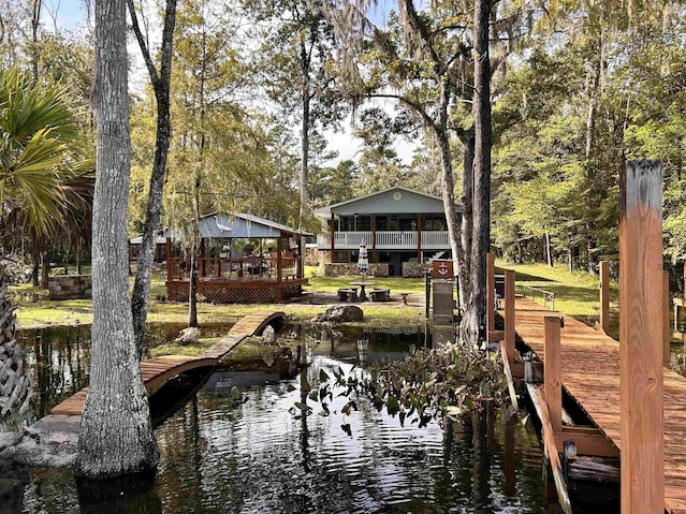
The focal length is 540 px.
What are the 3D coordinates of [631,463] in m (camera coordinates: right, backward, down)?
(1.39, -2.61, 0.99)

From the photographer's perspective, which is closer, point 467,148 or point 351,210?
point 467,148

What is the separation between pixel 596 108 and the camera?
21183 mm

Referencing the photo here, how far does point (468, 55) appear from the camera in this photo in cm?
1563

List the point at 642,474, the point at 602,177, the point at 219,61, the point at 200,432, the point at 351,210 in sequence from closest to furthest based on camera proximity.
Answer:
the point at 642,474 → the point at 200,432 → the point at 219,61 → the point at 602,177 → the point at 351,210

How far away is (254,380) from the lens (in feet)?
31.6

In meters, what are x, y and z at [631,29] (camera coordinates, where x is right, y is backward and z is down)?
(6.75, -12.63, -5.32)

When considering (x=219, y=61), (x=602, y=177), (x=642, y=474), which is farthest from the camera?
(x=602, y=177)

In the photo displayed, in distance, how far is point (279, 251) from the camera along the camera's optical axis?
19.9 metres

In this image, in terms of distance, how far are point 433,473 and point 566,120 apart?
21.1 metres

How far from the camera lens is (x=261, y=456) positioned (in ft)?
20.3

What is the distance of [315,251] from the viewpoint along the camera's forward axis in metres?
40.2

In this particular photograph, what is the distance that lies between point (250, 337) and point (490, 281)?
5.84 m

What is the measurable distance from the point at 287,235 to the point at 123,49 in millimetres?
14735

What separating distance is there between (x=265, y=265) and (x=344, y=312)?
980 cm

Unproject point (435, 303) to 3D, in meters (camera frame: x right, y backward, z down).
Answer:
(2.70, -15.79, 1.35)

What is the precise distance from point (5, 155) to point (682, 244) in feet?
54.9

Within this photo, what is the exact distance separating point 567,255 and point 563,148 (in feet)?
39.2

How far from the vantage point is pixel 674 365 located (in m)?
10.3

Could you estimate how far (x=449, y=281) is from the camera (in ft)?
52.5

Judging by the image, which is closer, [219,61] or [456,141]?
[219,61]

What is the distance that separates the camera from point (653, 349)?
2553 millimetres
